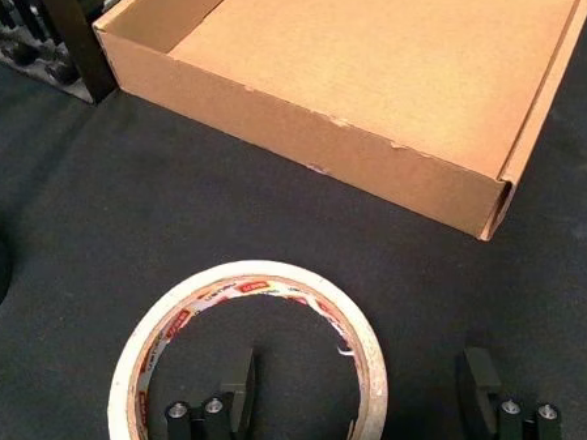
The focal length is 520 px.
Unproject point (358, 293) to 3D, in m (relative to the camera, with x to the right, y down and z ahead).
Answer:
(0.026, 0.028, 0.199)

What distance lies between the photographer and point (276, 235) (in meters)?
0.22

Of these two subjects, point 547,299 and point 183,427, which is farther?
point 547,299

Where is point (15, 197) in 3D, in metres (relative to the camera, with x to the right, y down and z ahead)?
(-0.123, -0.010, 0.239)

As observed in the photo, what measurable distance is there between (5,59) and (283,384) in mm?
234

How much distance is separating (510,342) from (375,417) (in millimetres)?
58

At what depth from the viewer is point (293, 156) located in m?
0.23

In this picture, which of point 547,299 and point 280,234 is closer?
point 547,299

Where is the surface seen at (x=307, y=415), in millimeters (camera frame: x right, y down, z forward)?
(5, 67, 176)

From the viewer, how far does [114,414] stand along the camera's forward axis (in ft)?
0.57

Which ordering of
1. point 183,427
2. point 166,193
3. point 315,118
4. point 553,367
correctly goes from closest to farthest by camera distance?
point 183,427 < point 553,367 < point 315,118 < point 166,193

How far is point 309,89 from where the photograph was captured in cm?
26.3

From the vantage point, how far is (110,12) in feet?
0.81

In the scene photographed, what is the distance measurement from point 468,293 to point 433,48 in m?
0.15

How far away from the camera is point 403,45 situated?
27.7 cm

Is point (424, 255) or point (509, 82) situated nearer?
point (424, 255)

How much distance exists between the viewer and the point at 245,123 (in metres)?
0.23

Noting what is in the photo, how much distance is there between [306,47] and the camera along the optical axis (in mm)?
281

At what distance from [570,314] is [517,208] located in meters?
0.05

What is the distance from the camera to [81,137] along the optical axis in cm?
25.7

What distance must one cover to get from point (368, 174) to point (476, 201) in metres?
0.05

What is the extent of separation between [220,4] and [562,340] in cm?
25.7

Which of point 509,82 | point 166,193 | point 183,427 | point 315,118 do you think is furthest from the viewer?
point 509,82
